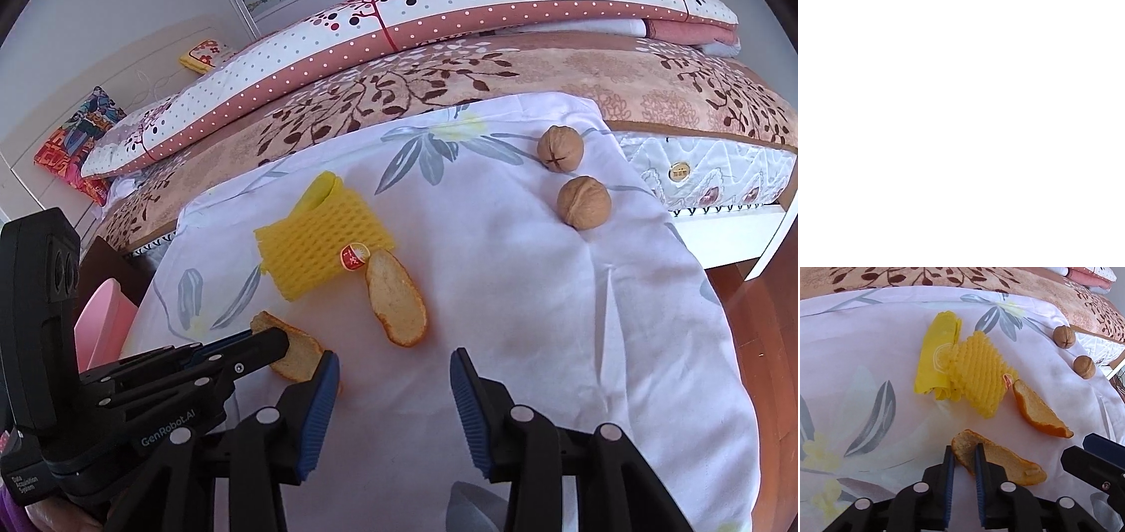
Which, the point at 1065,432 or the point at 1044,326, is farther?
the point at 1044,326

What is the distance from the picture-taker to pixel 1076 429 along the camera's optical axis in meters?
0.172

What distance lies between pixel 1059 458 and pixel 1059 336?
0.181 m

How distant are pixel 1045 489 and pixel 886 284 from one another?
308 millimetres

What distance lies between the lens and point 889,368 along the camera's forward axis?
0.509 feet

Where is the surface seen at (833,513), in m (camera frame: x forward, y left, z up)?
(0.086, 0.083, -0.072)

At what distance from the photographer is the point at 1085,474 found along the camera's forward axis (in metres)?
0.097

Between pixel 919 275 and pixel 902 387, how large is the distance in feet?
0.680

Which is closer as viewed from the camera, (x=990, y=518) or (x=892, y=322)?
(x=990, y=518)

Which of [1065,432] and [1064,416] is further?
[1064,416]

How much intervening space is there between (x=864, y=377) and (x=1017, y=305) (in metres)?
0.249

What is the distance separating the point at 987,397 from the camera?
134 millimetres

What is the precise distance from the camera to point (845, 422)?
4.78 inches

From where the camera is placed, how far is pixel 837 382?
5.33 inches

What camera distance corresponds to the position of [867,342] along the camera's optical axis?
0.163m

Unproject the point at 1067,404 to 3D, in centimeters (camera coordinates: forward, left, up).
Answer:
(18.6, -11.4, -0.5)

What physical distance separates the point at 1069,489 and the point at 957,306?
231 mm

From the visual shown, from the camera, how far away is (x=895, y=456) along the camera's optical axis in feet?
0.394

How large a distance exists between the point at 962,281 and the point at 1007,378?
0.691 ft

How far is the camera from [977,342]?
16.0 cm

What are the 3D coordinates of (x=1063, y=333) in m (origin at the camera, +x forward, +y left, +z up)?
(0.238, -0.146, 0.095)

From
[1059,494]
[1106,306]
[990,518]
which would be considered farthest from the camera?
[1106,306]

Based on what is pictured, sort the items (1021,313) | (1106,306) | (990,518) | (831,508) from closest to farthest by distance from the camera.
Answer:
(990,518) → (831,508) → (1021,313) → (1106,306)
